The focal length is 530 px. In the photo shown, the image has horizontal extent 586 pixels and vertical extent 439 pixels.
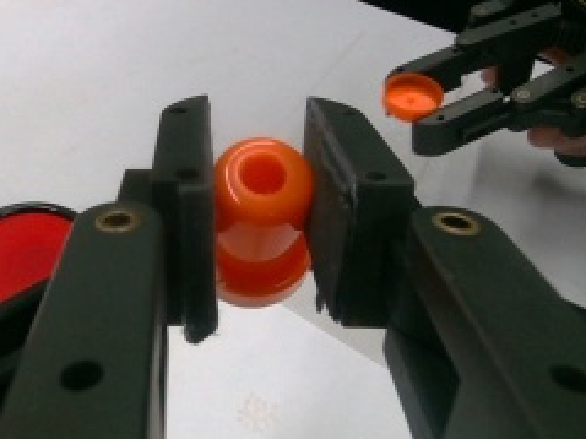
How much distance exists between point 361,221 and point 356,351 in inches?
6.77

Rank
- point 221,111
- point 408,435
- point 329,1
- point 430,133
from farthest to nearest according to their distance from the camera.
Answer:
point 329,1, point 221,111, point 430,133, point 408,435

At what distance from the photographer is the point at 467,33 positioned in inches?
10.76

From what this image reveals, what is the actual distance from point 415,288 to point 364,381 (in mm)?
169

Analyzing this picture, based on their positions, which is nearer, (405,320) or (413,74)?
(405,320)

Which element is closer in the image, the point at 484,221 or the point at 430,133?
the point at 484,221

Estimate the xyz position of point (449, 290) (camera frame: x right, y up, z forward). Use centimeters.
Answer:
(1.8, -0.8, 6.5)

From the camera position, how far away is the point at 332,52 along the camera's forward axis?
42.6 cm

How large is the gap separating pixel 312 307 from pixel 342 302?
16.8 centimetres

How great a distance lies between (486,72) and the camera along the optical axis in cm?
29.6

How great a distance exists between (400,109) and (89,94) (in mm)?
197

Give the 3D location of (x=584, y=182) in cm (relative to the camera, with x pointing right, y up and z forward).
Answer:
(18.8, 2.5, 37.4)

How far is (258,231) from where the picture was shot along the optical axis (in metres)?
0.098

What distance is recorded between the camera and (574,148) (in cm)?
30.0

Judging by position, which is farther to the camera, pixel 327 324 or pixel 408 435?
pixel 327 324

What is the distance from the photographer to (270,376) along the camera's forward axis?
225 mm

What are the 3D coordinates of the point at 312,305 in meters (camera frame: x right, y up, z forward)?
(0.008, -0.040, 0.255)

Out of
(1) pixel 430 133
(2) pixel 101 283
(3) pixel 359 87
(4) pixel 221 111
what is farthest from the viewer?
(3) pixel 359 87

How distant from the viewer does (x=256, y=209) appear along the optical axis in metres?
0.096

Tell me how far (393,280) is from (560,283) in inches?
9.98

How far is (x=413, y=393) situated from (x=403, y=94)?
0.654 feet

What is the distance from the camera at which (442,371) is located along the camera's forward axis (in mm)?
76

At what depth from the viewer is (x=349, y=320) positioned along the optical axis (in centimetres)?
9.0
